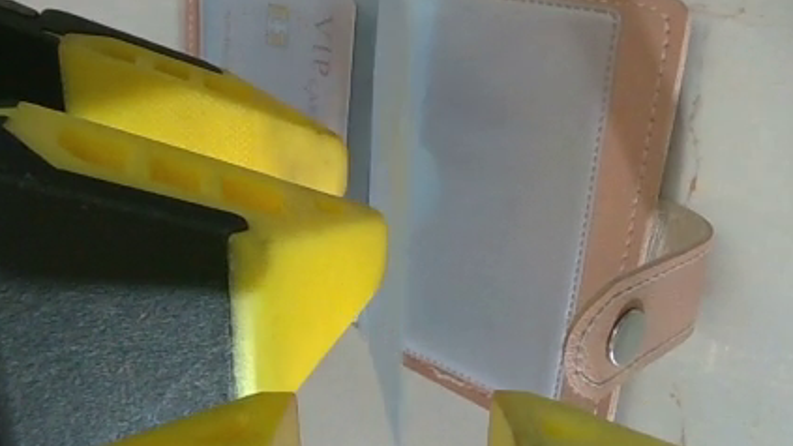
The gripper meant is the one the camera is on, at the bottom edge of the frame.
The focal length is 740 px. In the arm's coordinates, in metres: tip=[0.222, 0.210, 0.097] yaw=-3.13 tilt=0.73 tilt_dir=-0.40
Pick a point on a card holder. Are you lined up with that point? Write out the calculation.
Card holder: pixel (514, 104)
Spot straight below the gripper: (640, 265)
Offset right in the image: about -0.033 m
Offset up in the image: about 0.031 m
Image right, in the arm's axes = (cos(yaw), sin(yaw)) = (cos(-3.13), sin(-3.13)) = (-1.000, -0.012)
Image up, in the arm's axes = (-sin(yaw), cos(yaw)) = (0.012, -1.000)
Move = offset right * image right + offset up * image up = -0.033 * (-1.000, -0.012) + 0.031 * (0.012, -1.000) = (0.033, -0.031) m
Target = tip + move = (0.222, 0.210) + (0.033, -0.031) = (0.255, 0.179) m
Distance to move = sqrt(0.033^2 + (-0.031)^2) = 0.045 m
Lined up (within 0.02 m)? 0.045 >= 0.02, so no
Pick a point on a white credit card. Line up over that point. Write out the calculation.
White credit card: pixel (285, 38)
Spot straight below the gripper: (640, 265)
Offset right in the image: about -0.096 m
Offset up in the image: about 0.046 m
Image right, in the arm's axes = (cos(yaw), sin(yaw)) = (cos(-3.13), sin(-3.13)) = (-1.000, -0.012)
Image up, in the arm's axes = (-sin(yaw), cos(yaw)) = (0.012, -1.000)
Move = offset right * image right + offset up * image up = -0.096 * (-1.000, -0.012) + 0.046 * (0.012, -1.000) = (0.097, -0.045) m
Target = tip + move = (0.222, 0.210) + (0.097, -0.045) = (0.319, 0.165) m
Distance to move = sqrt(0.097^2 + (-0.045)^2) = 0.107 m
Lined up already (within 0.02 m)? 0.107 >= 0.02, so no
